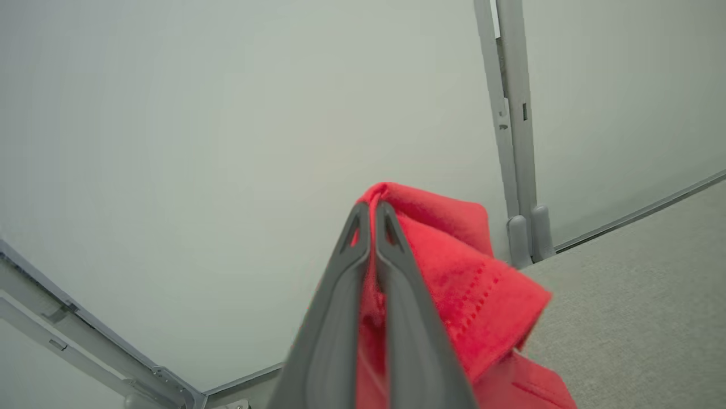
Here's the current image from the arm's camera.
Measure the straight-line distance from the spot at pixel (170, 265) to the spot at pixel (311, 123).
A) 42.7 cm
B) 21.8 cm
A
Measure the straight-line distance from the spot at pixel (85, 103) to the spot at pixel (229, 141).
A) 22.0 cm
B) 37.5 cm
A
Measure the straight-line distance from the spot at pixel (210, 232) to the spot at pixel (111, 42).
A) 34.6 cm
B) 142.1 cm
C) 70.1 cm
A
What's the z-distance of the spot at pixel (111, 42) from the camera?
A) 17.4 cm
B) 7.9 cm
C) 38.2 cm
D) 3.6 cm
C
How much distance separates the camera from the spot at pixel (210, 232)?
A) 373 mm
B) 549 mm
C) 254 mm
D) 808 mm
B
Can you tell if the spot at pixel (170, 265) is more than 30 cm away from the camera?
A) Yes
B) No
A
